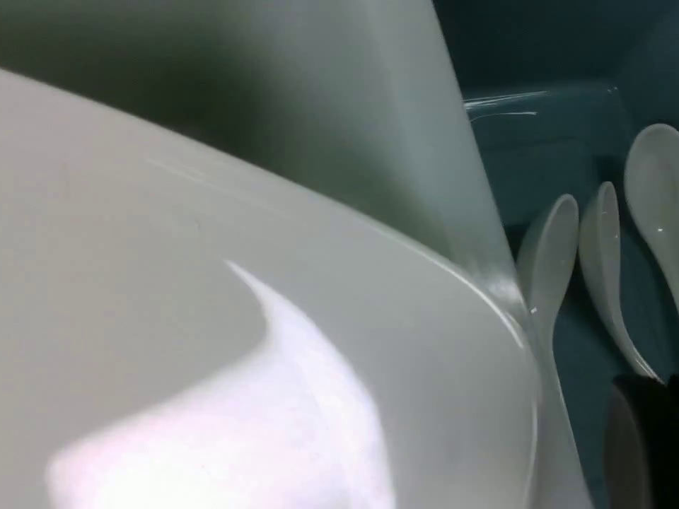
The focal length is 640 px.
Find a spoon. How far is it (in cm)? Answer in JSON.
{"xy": [599, 230], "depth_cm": 30.0}
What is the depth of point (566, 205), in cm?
29.4
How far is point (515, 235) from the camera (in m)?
0.311
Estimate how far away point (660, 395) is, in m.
0.106
